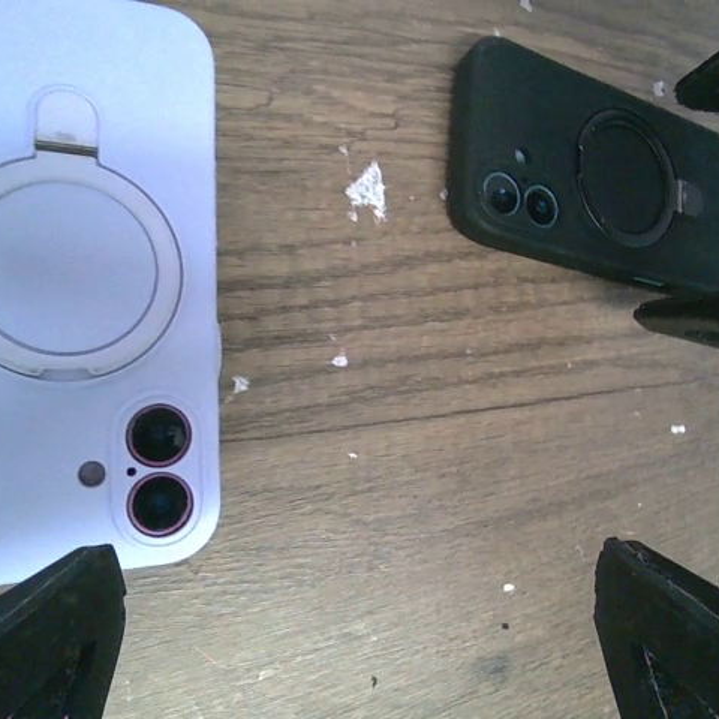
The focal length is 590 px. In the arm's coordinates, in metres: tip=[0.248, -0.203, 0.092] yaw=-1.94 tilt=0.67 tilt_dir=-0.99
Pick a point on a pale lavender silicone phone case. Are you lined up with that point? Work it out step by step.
Pale lavender silicone phone case: at (50, 286)
Spot straight below the gripper: (238, 510)
Gap right in the picture ≈ -0.051 m
Gap up in the picture ≈ 0.060 m
Picture right, in the arm's axes = (cos(yaw), sin(yaw)) = (cos(-1.94), sin(-1.94)) = (-0.361, -0.933)
Picture up, in the arm's axes = (-sin(yaw), cos(yaw)) = (0.933, -0.361)
Move = gap right * picture right + gap up * picture up = -0.051 * (-0.361, -0.933) + 0.060 * (0.933, -0.361) = (0.074, 0.026) m
Goal = tip + move = (0.248, -0.203) + (0.074, 0.026) = (0.322, -0.177) m
Length of the move = sqrt(0.074^2 + 0.026^2) = 0.078 m
Lined up (within 0.02 m)? 0.078 >= 0.02, so no
